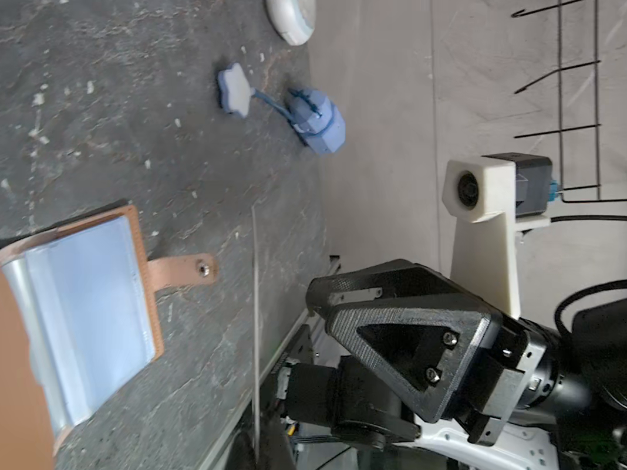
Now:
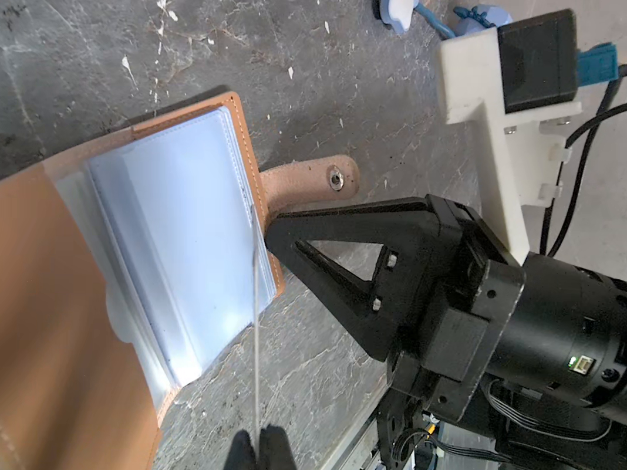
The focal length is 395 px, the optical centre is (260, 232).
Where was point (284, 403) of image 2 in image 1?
[155, 430]
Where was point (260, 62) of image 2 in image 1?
[120, 161]
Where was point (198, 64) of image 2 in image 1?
[67, 173]
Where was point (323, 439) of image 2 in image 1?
[192, 454]
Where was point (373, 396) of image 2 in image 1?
[236, 411]
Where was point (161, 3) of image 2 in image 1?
[33, 132]
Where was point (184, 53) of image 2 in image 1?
[54, 167]
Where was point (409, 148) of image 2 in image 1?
[256, 204]
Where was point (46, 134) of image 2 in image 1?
out of view
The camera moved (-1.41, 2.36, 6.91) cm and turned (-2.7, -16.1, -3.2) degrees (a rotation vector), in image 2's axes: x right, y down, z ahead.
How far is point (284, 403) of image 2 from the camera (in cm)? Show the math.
In image 1: (155, 430)
Lens distortion: small, but non-square pixels can throw off triangulation
Depth: about 23.5 cm
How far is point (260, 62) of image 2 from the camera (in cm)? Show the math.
In image 1: (120, 161)
Lens distortion: small, but non-square pixels can throw off triangulation
Depth: about 20.6 cm
